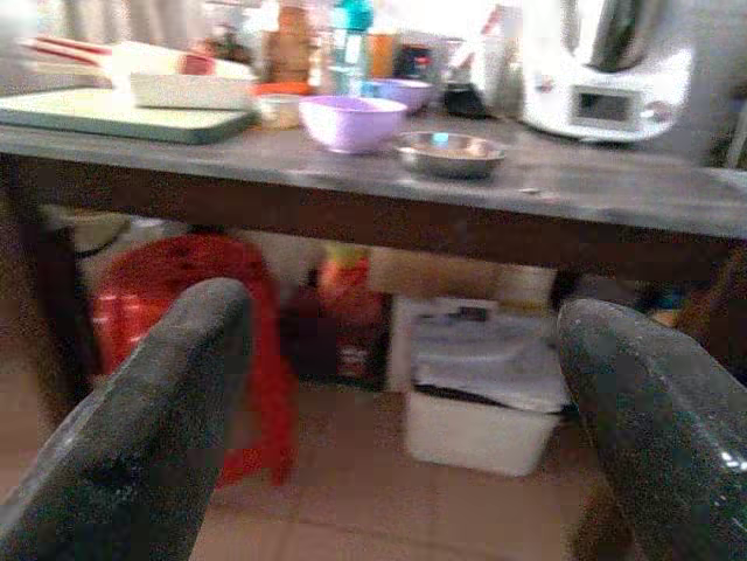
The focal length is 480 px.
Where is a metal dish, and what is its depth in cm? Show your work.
Position in the image: (434, 160)
Endpoints: (397, 149), (500, 161)
Size in the image = sqrt((500 - 397)^2 + (161 - 149)^2) = 104 px
Real size ≈ 13.1 cm
Depth = focal length * real size / size in the image = 480 * 13.1 / 104 = 60.5 cm
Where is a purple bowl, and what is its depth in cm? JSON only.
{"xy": [351, 125], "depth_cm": 60.1}
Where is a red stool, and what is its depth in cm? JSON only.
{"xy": [146, 279], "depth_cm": 81.7}
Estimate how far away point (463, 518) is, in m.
0.953
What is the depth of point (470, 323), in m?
1.094
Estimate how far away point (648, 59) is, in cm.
88.3
